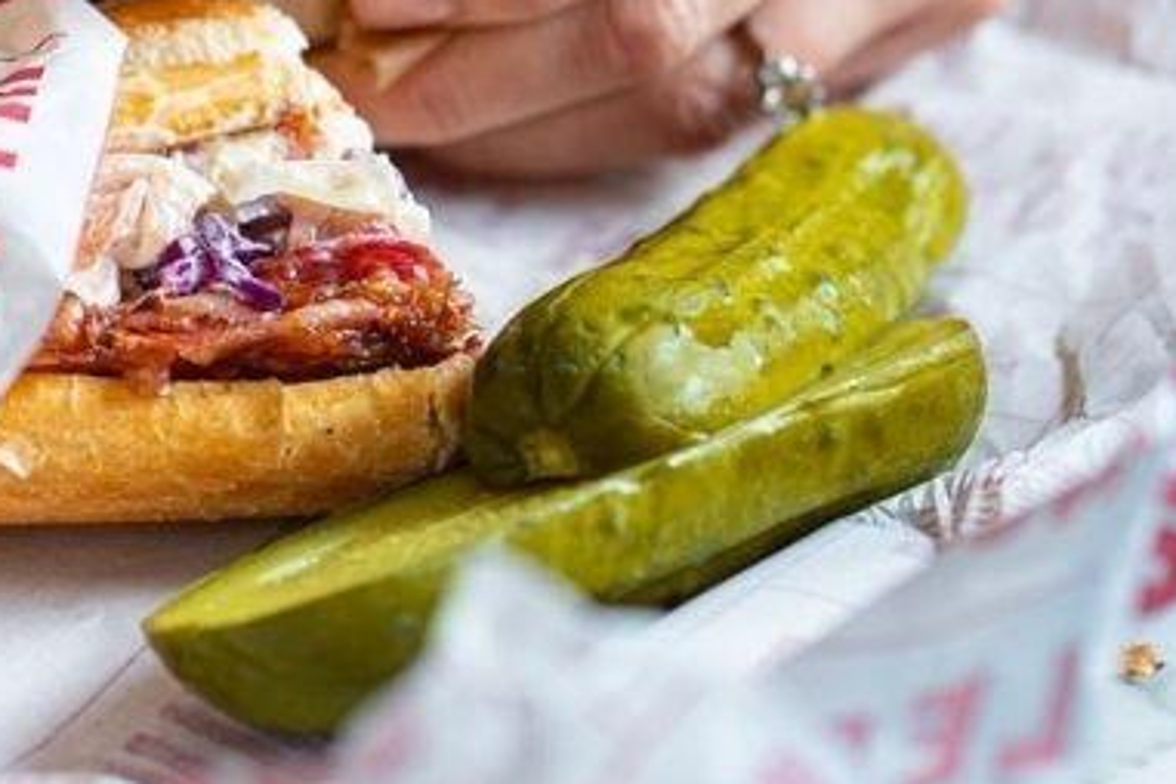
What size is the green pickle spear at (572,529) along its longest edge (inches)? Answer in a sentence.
The longest side of the green pickle spear at (572,529) is approximately 4.0 inches.
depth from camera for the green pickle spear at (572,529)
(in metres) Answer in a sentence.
From the lens, the green pickle spear at (572,529) is about 0.613 metres away.
